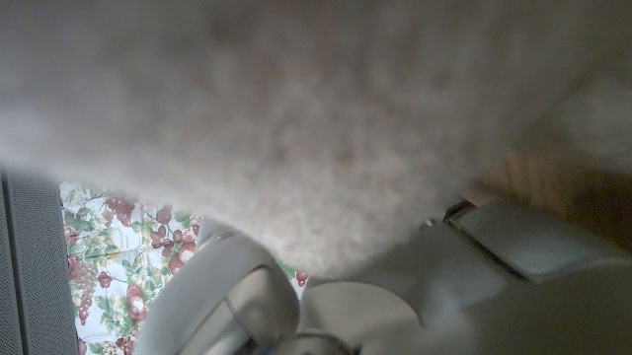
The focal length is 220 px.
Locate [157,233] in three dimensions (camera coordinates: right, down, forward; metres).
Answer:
(-0.433, 0.112, 0.593)

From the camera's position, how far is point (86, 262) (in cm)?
59.6

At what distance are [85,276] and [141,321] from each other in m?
0.19

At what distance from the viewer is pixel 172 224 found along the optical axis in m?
0.59

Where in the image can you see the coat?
(295, 117)

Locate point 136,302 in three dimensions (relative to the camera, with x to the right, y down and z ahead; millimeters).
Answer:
(-488, 284, 591)

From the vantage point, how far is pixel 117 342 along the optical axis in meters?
0.59

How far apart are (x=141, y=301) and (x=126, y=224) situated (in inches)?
7.70

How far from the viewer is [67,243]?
0.60 meters

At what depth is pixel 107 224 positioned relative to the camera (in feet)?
1.97

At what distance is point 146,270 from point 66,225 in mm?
262

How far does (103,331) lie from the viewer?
1.947ft

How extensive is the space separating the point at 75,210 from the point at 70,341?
330mm

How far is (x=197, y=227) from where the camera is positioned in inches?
23.39

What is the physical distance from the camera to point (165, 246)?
1.941 feet
